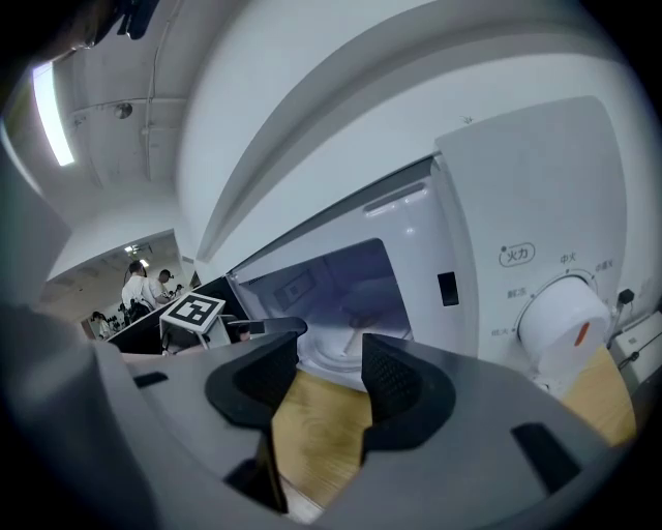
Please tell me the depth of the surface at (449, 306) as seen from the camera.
8.3 centimetres

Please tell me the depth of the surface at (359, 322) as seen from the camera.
31.6 centimetres

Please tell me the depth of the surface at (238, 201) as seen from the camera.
100.8 centimetres

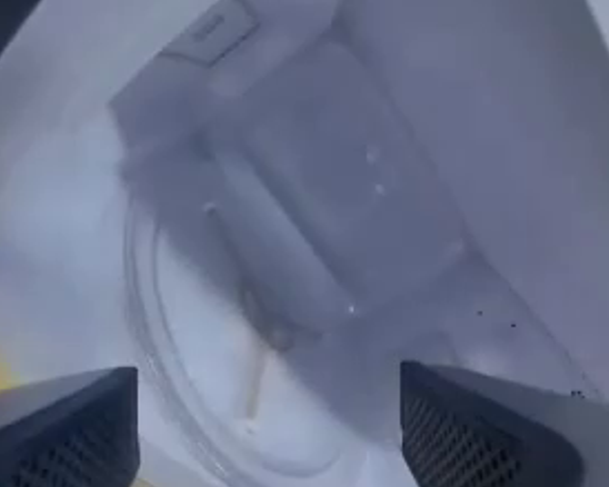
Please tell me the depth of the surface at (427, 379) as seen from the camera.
8.2 centimetres

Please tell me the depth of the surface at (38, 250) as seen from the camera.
10.0 centimetres

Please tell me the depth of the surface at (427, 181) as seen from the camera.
31.4 centimetres

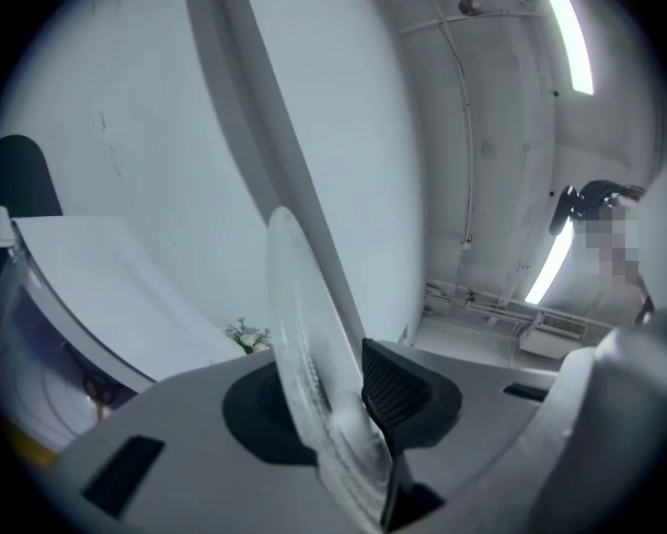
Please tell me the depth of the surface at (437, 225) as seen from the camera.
184.2 centimetres

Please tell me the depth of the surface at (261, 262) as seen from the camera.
61.9 centimetres

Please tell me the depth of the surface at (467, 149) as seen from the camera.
111.2 centimetres

